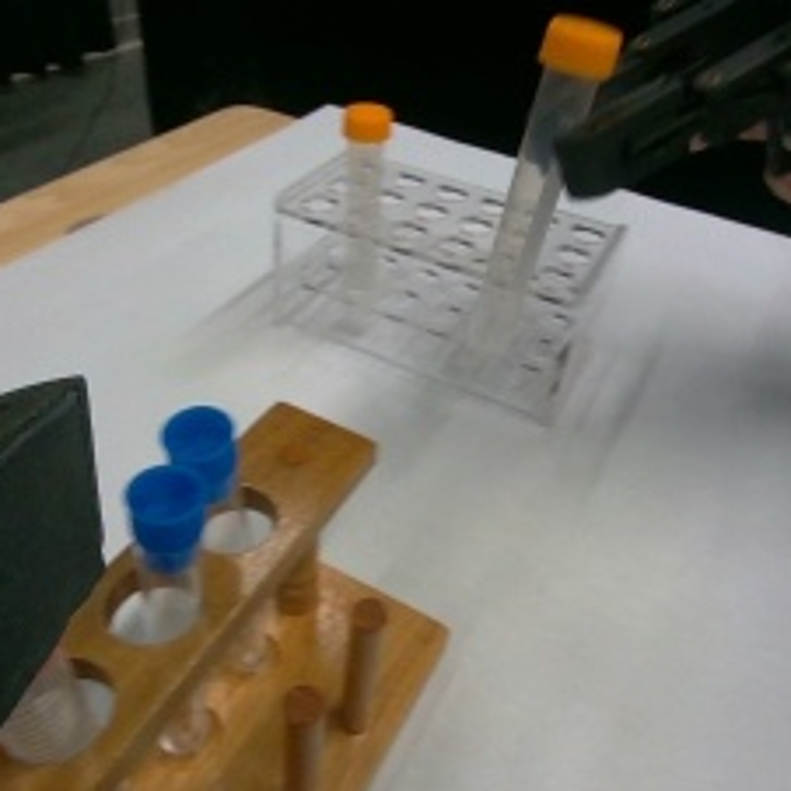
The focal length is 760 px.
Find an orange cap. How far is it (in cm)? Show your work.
Location: (579, 50)
Edge pixels: (549, 36), (615, 58)
Size in the image = sqrt((615 - 549)^2 + (58 - 36)^2) = 70 px
True size ≈ 2.0 cm
Depth = focal length * true size / size in the image = 760 * 2.0 / 70 = 21.7 cm
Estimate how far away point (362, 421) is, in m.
0.35
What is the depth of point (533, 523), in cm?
31.4
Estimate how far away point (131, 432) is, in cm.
33.8
